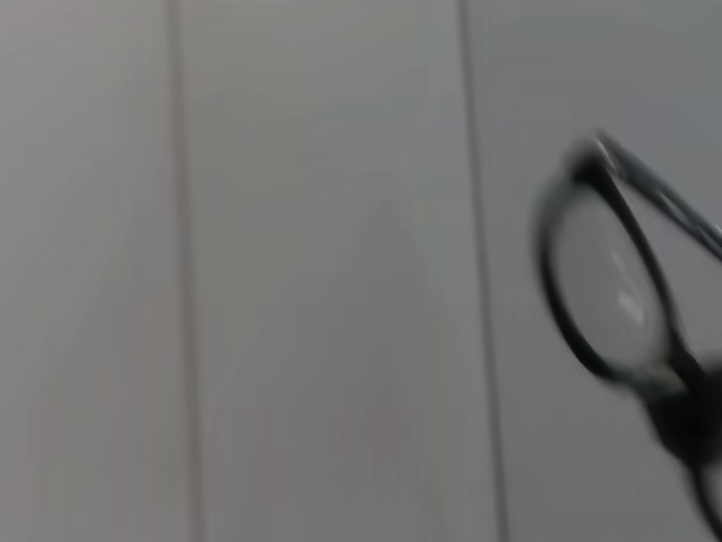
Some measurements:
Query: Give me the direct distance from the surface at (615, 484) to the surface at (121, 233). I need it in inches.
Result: About 19.5 in apart.
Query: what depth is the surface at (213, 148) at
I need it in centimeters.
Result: 56.1 cm.
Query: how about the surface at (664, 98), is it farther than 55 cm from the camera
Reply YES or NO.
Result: YES.
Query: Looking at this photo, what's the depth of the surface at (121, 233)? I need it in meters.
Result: 0.500 m.
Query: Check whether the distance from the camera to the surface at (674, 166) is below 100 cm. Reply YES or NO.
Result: YES.
